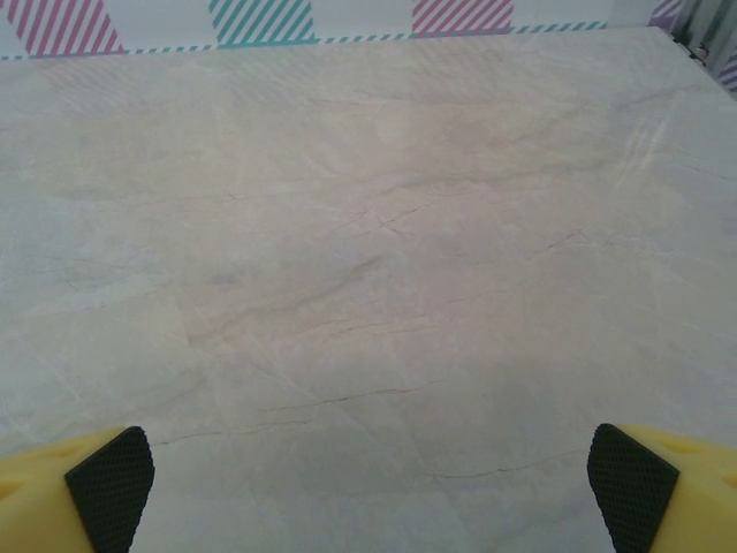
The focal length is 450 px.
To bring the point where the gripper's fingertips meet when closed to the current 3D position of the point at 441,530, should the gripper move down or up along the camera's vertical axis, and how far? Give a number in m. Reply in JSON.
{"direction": "down", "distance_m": 0.046}

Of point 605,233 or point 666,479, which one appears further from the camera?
point 605,233

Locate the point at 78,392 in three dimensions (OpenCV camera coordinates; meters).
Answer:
(-0.114, 0.046, 0.180)

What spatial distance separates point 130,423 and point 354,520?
9.2 centimetres

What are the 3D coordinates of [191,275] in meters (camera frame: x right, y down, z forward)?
(-0.082, -0.001, 0.217)

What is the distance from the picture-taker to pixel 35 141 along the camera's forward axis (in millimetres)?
297

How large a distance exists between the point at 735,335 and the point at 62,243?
12.45 inches

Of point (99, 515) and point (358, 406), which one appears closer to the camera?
point (99, 515)

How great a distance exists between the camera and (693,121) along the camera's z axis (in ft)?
0.920

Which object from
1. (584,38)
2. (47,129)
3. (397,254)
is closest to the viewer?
(397,254)

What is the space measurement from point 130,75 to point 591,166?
34.0cm

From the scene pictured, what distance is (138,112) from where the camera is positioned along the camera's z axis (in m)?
0.314

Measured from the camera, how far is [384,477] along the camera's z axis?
6.09 inches

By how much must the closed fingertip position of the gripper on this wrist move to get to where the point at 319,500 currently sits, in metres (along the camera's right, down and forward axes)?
(-0.016, 0.039, 0.058)

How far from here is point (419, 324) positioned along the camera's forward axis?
19.4 centimetres

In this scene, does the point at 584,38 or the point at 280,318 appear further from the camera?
the point at 584,38

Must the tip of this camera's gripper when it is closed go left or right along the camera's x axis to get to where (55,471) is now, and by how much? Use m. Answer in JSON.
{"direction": "left", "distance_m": 0.050}

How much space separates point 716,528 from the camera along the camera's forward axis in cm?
6.1

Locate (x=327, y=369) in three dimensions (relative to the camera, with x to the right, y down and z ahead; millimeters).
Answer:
(-14, 37, 182)

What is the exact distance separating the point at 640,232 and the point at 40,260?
0.301m

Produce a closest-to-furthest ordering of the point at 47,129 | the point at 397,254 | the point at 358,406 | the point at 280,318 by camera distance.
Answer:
1. the point at 358,406
2. the point at 280,318
3. the point at 397,254
4. the point at 47,129

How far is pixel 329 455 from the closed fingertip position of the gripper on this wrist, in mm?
74

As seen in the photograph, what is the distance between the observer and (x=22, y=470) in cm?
7.1

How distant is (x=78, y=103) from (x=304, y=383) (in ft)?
0.955

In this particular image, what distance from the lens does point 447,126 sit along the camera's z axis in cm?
28.8

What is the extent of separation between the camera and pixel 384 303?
0.662 ft

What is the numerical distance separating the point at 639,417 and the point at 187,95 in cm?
33.6
